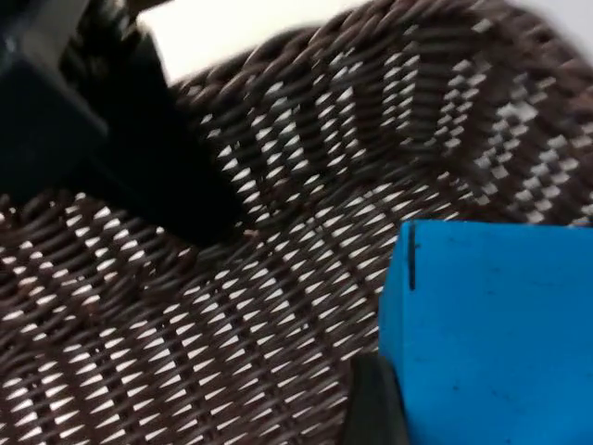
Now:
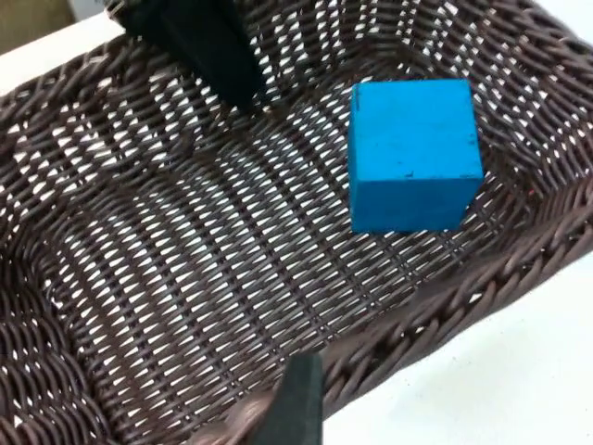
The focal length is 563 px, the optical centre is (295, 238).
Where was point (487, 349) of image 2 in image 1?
out of view
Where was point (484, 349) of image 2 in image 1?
out of view
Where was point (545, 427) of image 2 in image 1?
out of view
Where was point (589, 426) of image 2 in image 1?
out of view
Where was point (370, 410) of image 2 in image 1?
out of view
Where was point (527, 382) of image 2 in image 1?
out of view
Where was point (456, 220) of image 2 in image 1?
out of view
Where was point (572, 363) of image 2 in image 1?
out of view
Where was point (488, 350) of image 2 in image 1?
out of view
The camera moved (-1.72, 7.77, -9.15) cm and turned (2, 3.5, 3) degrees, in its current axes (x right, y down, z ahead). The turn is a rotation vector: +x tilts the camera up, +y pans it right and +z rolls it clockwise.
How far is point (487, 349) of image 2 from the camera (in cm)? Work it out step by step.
Match in image 1: out of view, so can't triangulate
Depth ≈ 49.9 cm
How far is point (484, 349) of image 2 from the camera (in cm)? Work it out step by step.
Match in image 1: out of view, so can't triangulate
Depth ≈ 50.0 cm
